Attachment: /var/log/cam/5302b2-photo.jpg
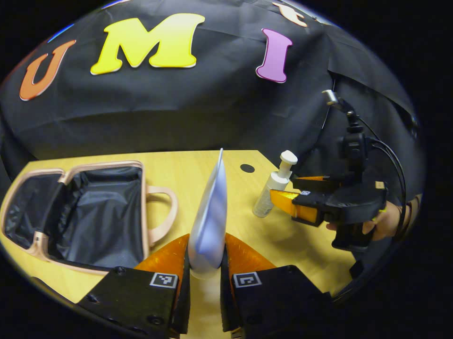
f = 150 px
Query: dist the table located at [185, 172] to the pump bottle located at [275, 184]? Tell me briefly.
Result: It comes to 27.2 cm.
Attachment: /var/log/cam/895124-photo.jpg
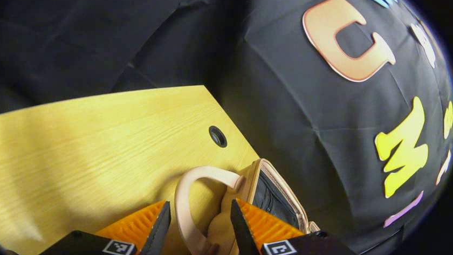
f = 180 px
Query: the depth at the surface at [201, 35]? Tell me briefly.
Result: Roughly 40.3 cm.
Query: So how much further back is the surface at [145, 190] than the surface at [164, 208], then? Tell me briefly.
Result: Just about 3.6 cm.
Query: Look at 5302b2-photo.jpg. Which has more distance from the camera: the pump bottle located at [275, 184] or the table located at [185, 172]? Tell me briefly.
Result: the table
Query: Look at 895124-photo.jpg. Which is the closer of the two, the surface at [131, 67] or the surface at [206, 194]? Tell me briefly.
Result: The surface at [206, 194] is nearer the lens.
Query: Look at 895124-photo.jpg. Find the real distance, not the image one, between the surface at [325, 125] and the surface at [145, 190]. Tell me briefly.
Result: It comes to 43.3 cm.
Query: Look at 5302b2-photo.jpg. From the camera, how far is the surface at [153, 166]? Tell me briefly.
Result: Somewhere near 43.3 cm.
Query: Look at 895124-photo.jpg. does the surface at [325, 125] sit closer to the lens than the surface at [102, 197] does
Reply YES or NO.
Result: NO
